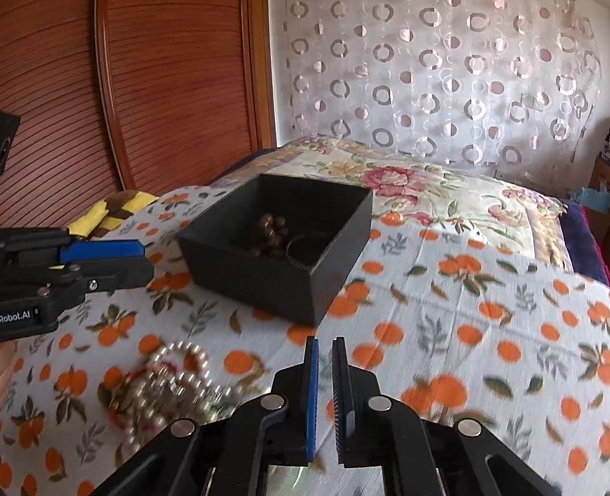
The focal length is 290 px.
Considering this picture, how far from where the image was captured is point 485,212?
86.0cm

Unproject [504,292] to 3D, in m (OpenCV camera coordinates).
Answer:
(0.177, 0.036, 0.210)

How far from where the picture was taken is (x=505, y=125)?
144.4 cm

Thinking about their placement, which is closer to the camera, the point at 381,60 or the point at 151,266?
the point at 151,266

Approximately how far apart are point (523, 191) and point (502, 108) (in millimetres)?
847

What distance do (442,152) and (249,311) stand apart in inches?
78.73

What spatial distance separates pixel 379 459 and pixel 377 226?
262 mm

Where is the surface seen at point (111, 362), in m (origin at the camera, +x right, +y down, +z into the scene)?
(-0.163, 0.088, 0.185)

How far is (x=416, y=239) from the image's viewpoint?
0.28m

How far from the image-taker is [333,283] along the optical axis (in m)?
0.21

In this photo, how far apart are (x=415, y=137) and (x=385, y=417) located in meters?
2.09

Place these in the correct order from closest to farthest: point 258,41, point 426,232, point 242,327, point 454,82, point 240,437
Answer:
point 240,437 < point 242,327 < point 426,232 < point 454,82 < point 258,41

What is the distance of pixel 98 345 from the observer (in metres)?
0.20

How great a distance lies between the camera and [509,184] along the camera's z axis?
3.385 feet

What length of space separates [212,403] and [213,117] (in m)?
1.17

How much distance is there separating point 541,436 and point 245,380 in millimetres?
203

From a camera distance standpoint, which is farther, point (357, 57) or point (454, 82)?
point (357, 57)

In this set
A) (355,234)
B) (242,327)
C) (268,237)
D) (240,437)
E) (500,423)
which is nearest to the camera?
(240,437)

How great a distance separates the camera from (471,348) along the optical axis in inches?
6.75

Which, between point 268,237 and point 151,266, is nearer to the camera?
point 151,266

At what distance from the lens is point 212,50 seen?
3.062 feet

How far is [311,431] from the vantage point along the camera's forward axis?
7.0cm

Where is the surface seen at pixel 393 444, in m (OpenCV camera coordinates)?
(0.022, 0.048, 0.057)
